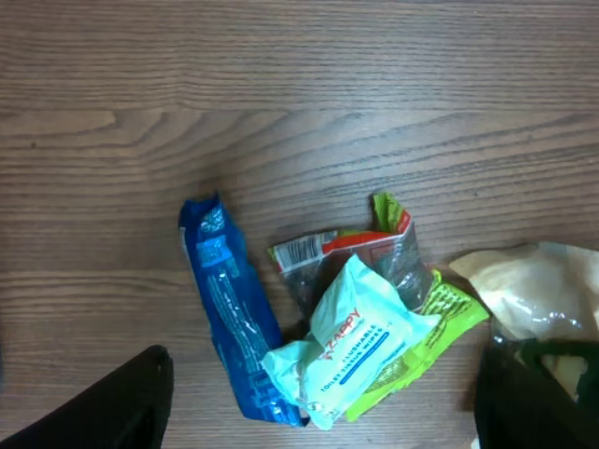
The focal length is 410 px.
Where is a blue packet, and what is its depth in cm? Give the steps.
Location: (246, 331)
Edge pixels: (192, 201), (280, 421)
Size in pixels = √((280 − 192)² + (421 − 201)²) = 237 px
Real size ≈ 17.4 cm
Depth = focal length × real size ÷ size in pixels = 410 × 17.4 ÷ 237 = 30.1 cm
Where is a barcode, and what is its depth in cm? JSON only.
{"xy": [298, 251], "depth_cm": 30.6}
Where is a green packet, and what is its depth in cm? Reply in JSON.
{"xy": [448, 303], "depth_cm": 32.7}
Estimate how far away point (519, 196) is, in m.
0.332
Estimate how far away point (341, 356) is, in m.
0.265
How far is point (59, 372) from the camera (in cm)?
33.0
